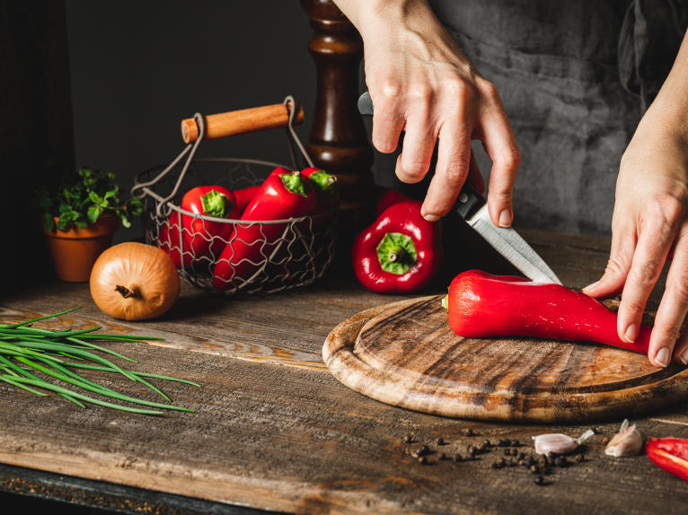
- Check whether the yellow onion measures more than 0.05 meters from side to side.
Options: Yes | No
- Yes
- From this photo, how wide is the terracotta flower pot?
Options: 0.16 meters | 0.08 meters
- 0.08 meters
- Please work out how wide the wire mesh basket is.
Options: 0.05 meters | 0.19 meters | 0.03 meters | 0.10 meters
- 0.19 meters
